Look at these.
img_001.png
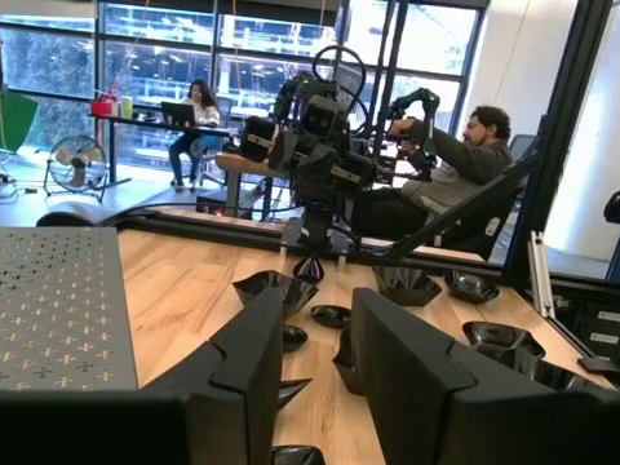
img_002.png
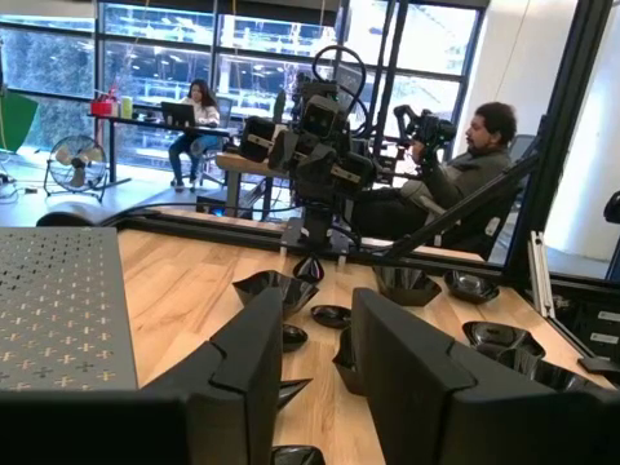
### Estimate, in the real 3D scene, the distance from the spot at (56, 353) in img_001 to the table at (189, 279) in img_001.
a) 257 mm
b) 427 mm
b) 427 mm

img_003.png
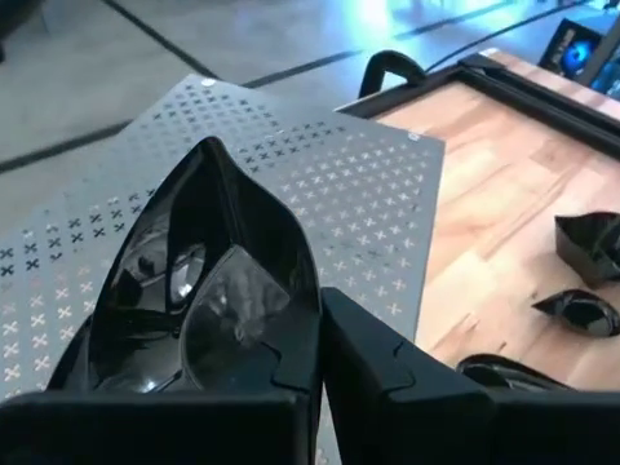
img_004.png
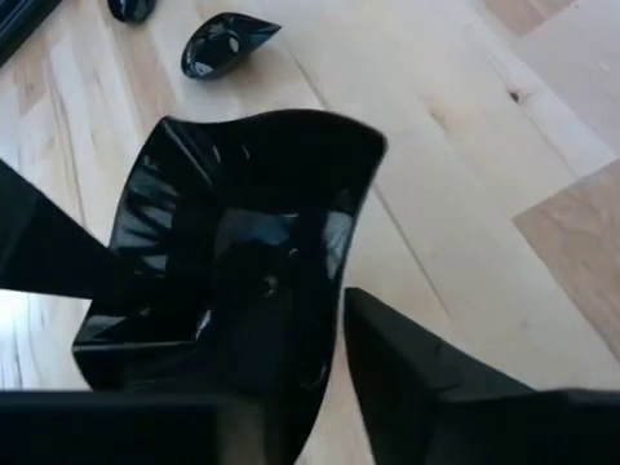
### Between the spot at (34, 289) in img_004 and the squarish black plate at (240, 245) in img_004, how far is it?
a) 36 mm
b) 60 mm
b) 60 mm

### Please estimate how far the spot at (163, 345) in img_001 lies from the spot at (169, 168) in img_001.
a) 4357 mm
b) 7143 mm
a) 4357 mm

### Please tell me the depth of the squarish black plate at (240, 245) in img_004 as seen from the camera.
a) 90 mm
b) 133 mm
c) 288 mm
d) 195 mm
b) 133 mm

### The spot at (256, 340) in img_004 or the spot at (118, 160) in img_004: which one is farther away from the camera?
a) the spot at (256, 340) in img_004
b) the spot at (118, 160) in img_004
b) the spot at (118, 160) in img_004

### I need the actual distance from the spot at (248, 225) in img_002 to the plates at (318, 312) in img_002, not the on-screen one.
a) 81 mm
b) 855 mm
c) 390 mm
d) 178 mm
c) 390 mm

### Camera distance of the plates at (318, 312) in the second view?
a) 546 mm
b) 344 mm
a) 546 mm

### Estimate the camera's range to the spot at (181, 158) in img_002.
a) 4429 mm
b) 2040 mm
a) 4429 mm

